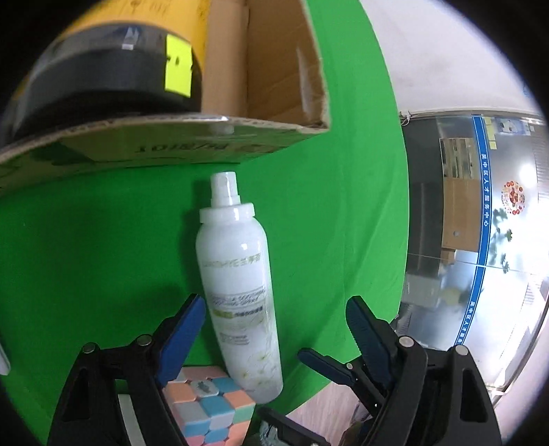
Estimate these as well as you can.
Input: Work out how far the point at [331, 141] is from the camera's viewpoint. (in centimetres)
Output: 21 centimetres
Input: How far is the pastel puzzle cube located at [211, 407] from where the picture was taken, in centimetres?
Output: 10 centimetres
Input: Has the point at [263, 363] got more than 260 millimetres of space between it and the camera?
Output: no
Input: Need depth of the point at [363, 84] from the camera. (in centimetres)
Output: 27 centimetres
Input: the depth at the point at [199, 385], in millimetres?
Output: 117 millimetres
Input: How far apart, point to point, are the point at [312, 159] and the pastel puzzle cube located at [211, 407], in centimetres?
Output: 22 centimetres
